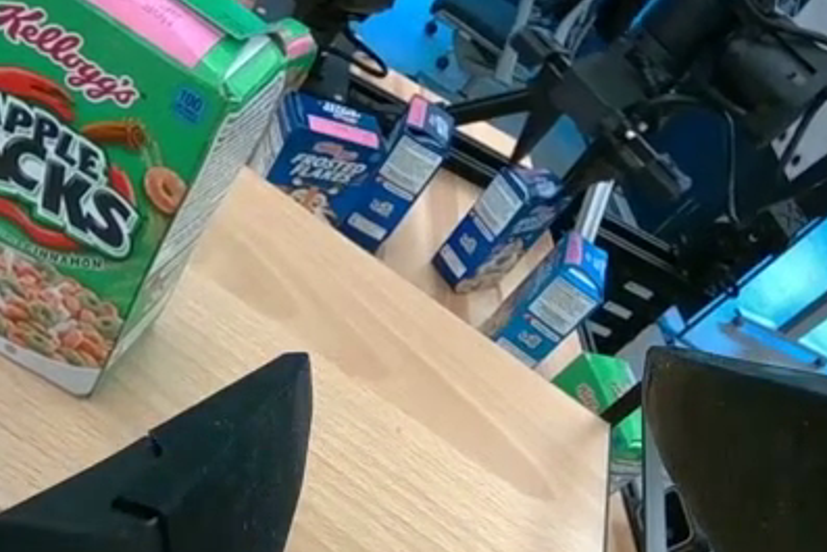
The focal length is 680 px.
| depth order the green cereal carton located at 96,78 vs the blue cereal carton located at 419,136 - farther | The blue cereal carton. |
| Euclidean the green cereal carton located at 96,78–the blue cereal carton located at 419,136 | 41.1 cm. |
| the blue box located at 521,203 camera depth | 59.7 cm. |
